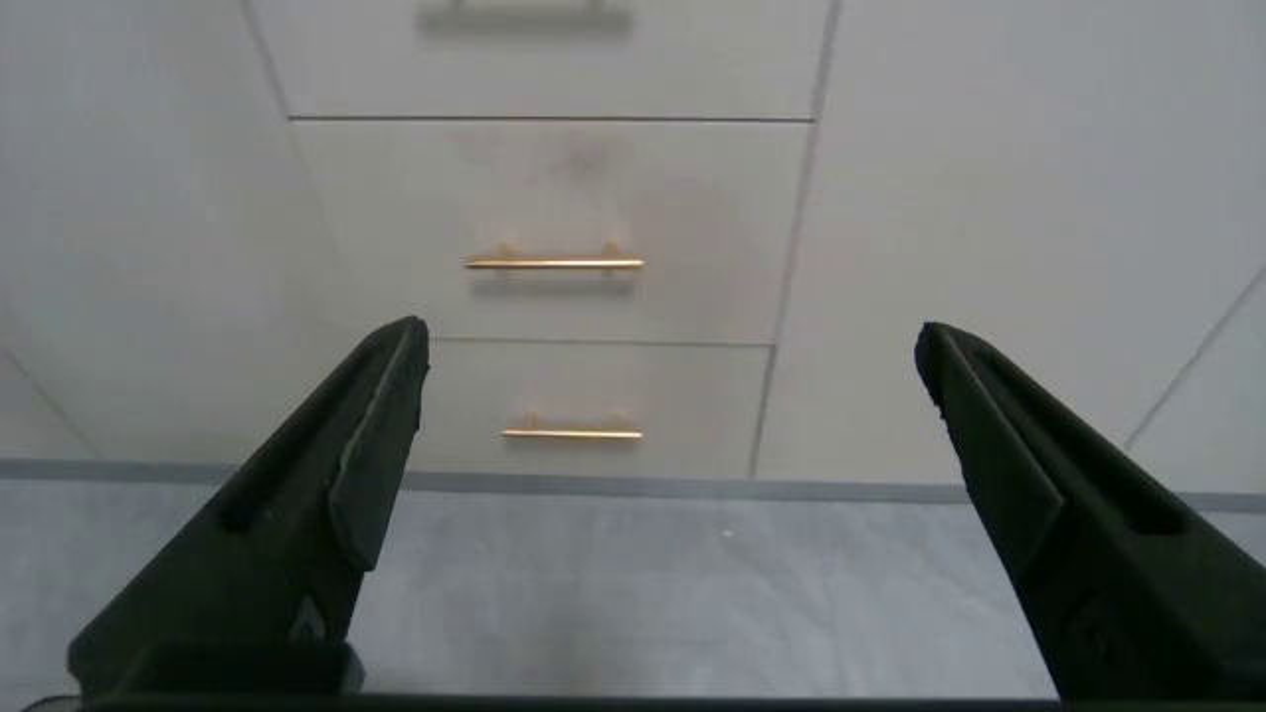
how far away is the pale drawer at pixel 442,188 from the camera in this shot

Approximately 53.4 centimeters.

